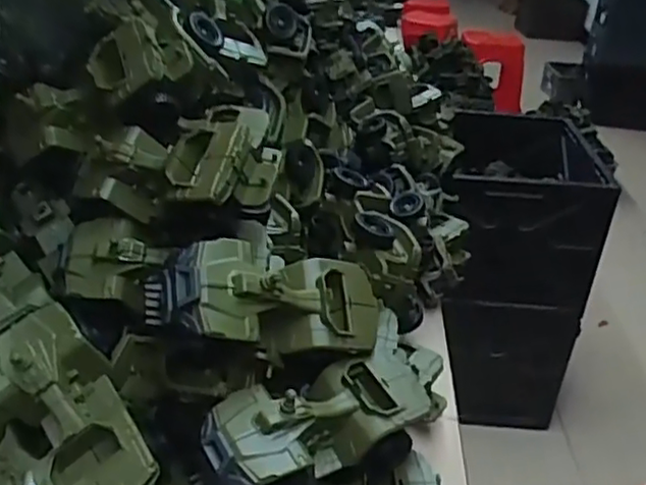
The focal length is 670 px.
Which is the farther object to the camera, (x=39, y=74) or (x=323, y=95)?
(x=323, y=95)

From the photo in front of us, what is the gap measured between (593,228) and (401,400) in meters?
1.008

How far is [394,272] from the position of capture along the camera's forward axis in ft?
2.104

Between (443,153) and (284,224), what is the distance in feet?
1.856

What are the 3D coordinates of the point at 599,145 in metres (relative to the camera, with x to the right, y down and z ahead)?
(1.095, -0.385, 2.664)

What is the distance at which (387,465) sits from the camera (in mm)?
557

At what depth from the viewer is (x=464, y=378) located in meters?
1.568

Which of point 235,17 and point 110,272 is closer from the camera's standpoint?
point 110,272

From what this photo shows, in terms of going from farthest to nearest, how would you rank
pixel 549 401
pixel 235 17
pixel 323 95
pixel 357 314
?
pixel 549 401, pixel 323 95, pixel 235 17, pixel 357 314

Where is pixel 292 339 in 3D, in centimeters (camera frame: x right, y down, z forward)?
(-2.4, 7.8, 53.9)

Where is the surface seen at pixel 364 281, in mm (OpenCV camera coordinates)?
(36, 34, 591)

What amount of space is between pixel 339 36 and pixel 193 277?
757mm

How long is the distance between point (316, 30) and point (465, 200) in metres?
0.457

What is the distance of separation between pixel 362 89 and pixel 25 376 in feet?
2.336

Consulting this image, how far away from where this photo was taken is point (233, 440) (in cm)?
47.1

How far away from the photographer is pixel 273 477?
458mm

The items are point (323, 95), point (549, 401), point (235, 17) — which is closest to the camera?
point (235, 17)

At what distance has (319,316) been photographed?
54.0 cm

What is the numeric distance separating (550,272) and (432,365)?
866mm

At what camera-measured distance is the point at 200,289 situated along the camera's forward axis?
478mm

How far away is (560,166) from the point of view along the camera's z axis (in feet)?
5.289

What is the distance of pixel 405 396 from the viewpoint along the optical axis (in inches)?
21.20

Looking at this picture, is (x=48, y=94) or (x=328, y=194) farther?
(x=328, y=194)
